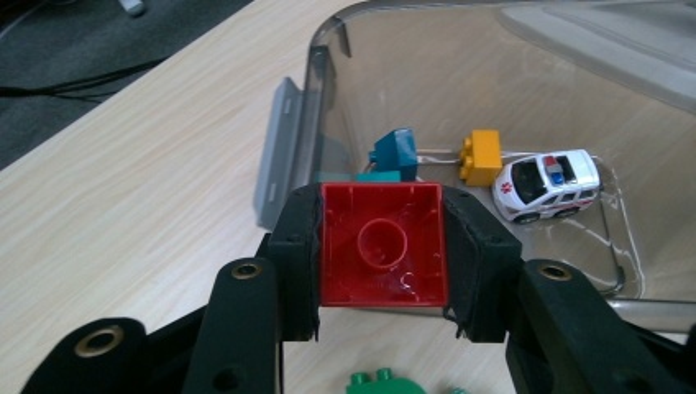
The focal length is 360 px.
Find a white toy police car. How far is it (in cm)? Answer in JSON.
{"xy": [549, 183], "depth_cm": 23.4}
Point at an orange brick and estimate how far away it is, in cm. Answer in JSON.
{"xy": [480, 156], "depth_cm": 25.5}
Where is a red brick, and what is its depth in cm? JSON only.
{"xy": [383, 245], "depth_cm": 9.4}
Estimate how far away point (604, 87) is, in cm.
31.1
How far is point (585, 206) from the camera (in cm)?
25.0
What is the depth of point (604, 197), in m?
0.269
